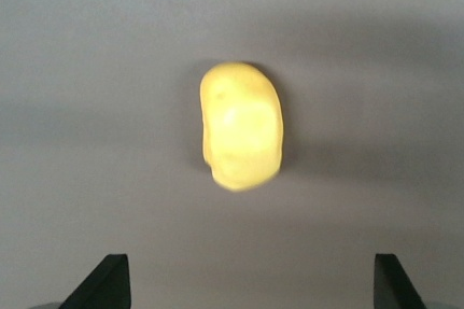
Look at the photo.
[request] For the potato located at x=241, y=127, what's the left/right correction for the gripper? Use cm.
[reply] Left: 1.3cm
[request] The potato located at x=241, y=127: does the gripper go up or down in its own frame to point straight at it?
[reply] Up
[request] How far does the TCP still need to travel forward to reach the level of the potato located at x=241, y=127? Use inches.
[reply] About 4.0in
